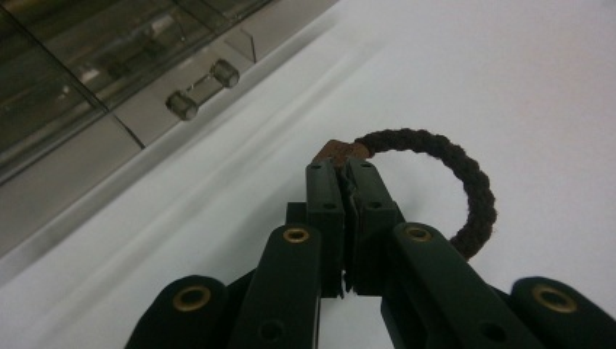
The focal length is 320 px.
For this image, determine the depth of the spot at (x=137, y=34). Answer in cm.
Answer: 17.9 cm
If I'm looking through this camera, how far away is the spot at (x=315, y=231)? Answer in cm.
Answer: 7.2 cm
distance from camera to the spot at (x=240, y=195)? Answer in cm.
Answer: 17.2 cm
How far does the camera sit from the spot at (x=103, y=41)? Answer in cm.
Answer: 16.9 cm
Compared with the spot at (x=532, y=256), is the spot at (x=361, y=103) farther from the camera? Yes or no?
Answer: yes
